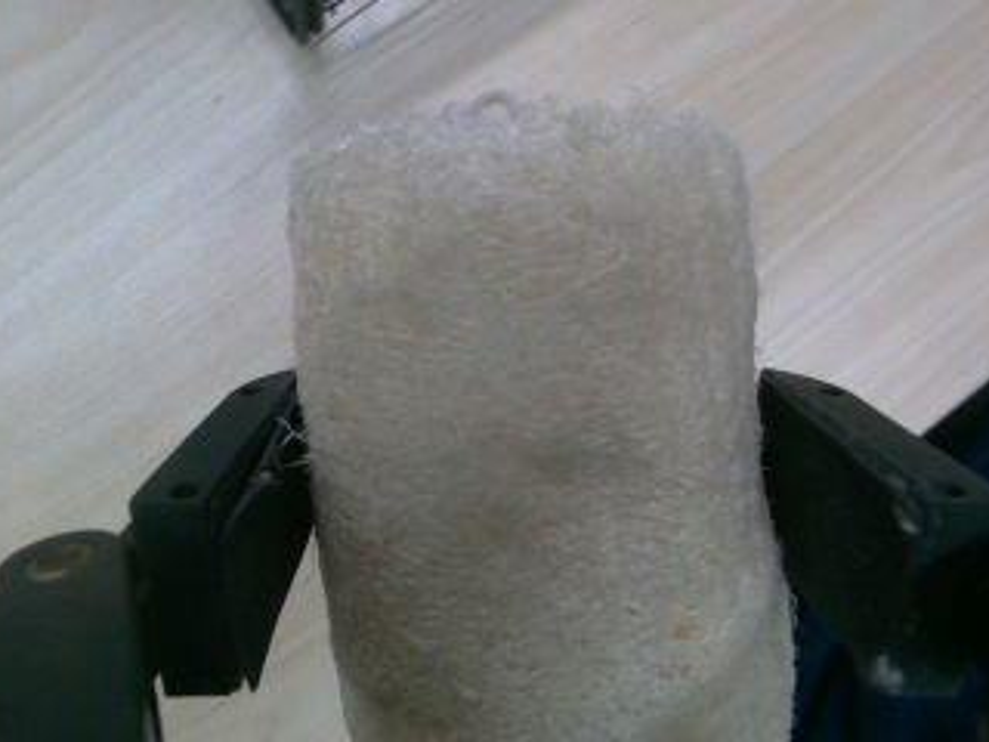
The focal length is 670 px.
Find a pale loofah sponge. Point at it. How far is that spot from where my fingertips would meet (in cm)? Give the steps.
Where the fingertips would meet: at (527, 415), depth ≈ 11.4 cm
Pale loofah sponge: at (520, 248), depth ≈ 6.9 cm
Ahead = object depth - fingertip depth = 6.9 - 11.4 = -4.5 cm
Right of the fingertips ≈ -0.4 cm
Down from the fingertips ≈ -2.0 cm
Distance = √(ahead² + right² + down²) = √((-4.5)² + (-0.4)² + (-2.0)²) = 4.9 cm
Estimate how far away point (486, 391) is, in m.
0.071
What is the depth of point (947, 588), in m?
0.066
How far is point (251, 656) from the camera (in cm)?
7.3
